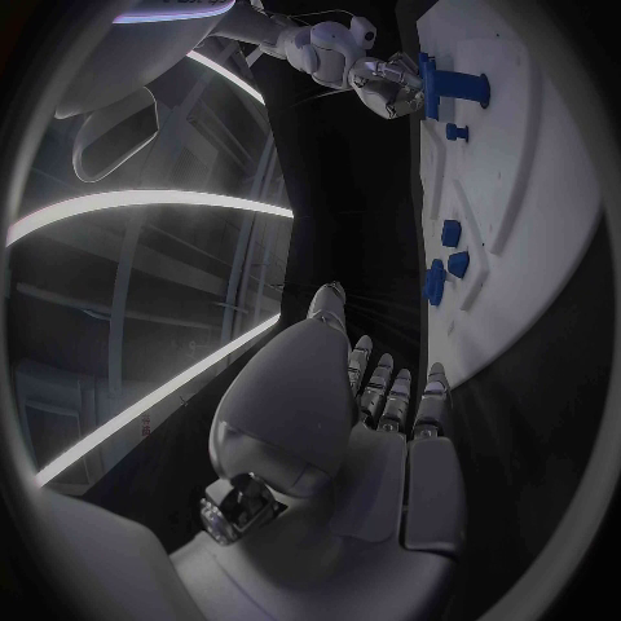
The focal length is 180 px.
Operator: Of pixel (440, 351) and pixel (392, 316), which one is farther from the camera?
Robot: pixel (392, 316)
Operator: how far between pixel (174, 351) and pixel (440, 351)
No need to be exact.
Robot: approximately 2.4 m
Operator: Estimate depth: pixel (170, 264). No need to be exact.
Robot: approximately 1.5 m
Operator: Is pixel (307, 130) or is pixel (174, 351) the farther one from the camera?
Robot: pixel (174, 351)
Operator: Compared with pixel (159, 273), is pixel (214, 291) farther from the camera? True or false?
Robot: true
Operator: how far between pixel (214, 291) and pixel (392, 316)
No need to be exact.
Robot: approximately 2.1 m
